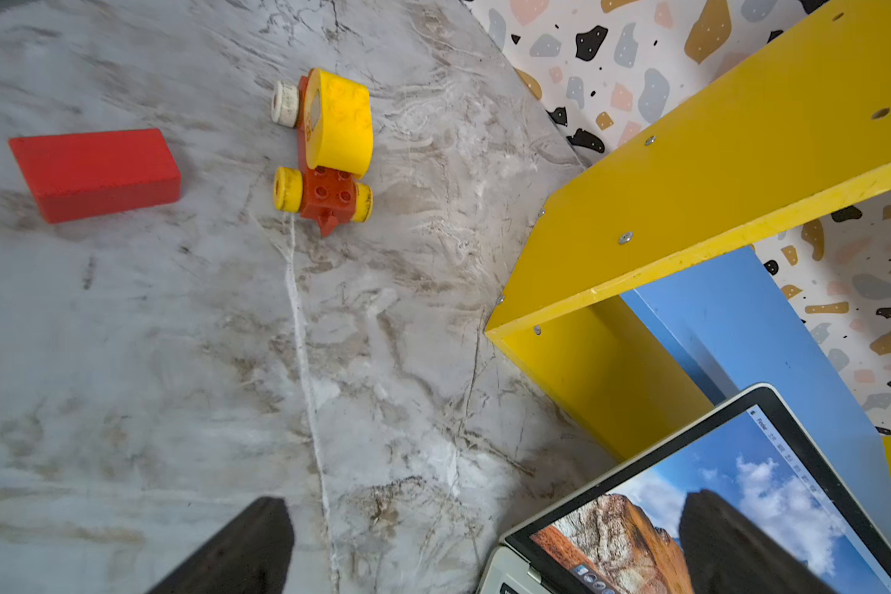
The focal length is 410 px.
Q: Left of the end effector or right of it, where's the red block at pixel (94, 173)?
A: Left.
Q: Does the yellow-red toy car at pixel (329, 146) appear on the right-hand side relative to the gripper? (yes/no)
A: No.
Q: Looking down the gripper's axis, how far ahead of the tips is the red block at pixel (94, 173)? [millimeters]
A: 138 mm.
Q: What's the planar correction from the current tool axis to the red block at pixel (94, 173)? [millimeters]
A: Left 193 mm, up 43 mm.
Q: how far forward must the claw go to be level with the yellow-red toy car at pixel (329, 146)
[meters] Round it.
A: 0.19 m.
